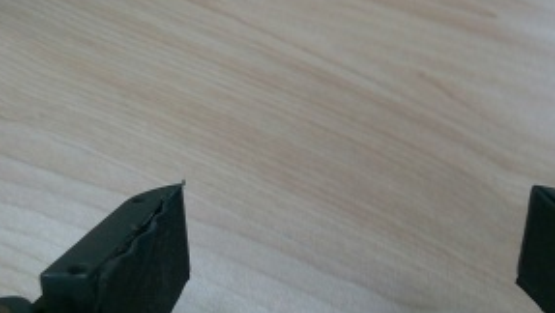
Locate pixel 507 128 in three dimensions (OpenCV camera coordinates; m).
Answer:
(0.094, -0.012, 0.164)

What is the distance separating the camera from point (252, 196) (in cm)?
14.7

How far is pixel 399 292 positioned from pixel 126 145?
0.355ft

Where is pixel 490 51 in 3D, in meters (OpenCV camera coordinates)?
(0.099, -0.049, 0.189)

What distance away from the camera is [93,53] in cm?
18.4

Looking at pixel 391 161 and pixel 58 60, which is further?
pixel 58 60

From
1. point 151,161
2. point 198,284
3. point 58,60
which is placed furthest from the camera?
point 58,60

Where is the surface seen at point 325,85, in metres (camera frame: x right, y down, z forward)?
(0.021, -0.029, 0.176)

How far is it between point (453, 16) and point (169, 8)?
0.135 m

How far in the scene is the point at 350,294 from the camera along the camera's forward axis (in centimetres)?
12.7

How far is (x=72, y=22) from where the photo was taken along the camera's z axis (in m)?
0.194

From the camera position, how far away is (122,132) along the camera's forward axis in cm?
16.2

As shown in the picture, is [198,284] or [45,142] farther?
[45,142]

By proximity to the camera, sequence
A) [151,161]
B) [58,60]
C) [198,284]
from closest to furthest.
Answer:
[198,284]
[151,161]
[58,60]

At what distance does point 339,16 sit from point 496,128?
88mm

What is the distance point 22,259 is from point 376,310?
11.0cm

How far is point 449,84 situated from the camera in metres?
0.177

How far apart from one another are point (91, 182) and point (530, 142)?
166 millimetres

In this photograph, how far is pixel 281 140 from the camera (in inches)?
6.30

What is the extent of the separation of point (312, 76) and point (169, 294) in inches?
4.62

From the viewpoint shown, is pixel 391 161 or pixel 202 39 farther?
pixel 202 39

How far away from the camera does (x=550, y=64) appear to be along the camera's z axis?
18.5cm

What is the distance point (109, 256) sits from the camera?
0.220 ft
